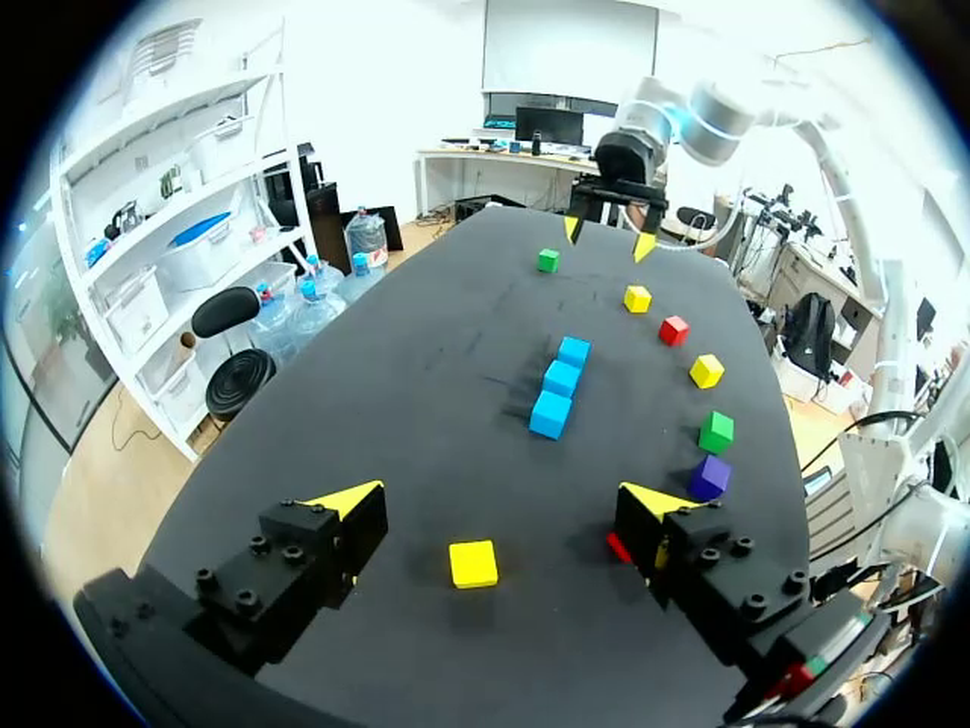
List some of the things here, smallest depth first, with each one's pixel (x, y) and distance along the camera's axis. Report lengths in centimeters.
yellow cube: [473, 563]; 18.8 cm
purple cube: [710, 480]; 23.0 cm
green cube: [717, 429]; 27.0 cm
blue cube: [550, 411]; 28.5 cm
blue cube: [561, 378]; 31.5 cm
yellow cube: [707, 372]; 33.6 cm
blue cube: [575, 352]; 34.3 cm
red cube: [673, 331]; 39.4 cm
yellow cube: [637, 299]; 44.5 cm
green cube: [547, 258]; 51.9 cm
clear plastic water bottle: [362, 278]; 126.8 cm
black computer monitor: [556, 126]; 226.1 cm
white desk: [425, 158]; 246.7 cm

